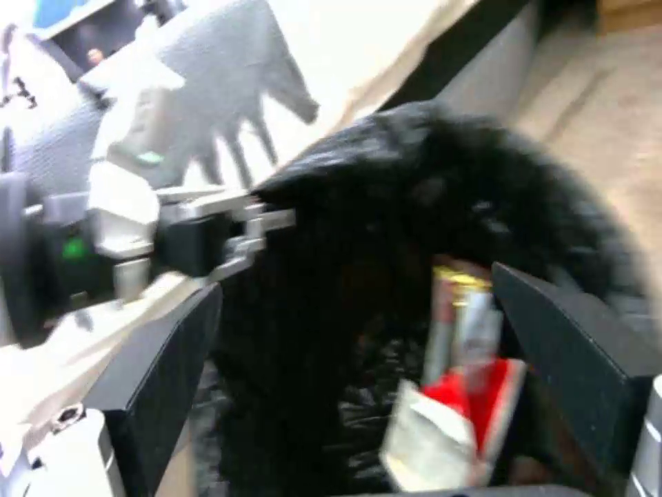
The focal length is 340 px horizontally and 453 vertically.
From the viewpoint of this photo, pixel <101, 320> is 51.2 cm away.
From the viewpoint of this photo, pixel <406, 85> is 78.7 cm away.
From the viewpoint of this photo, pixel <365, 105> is 70.0 cm away.
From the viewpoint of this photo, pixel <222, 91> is 55.2 cm away.
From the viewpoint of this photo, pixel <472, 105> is 91.1 cm away.
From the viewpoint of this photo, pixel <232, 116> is 56.1 cm away.
